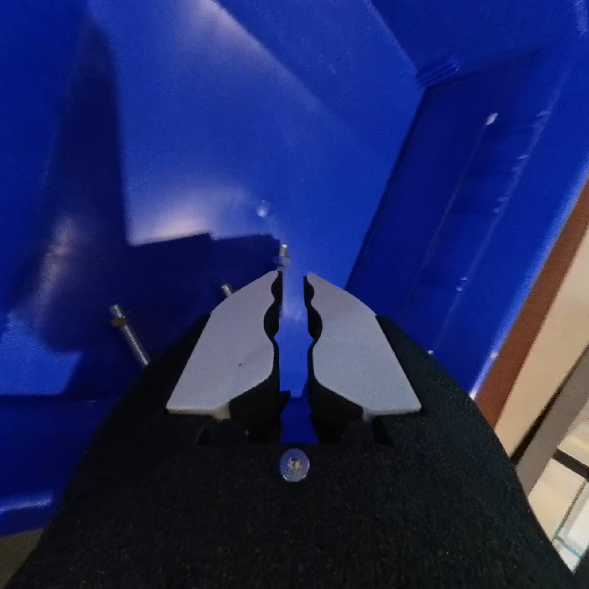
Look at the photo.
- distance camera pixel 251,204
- 14 centimeters
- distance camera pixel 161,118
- 11 centimeters
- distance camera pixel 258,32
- 12 centimeters
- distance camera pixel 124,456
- 5 centimeters
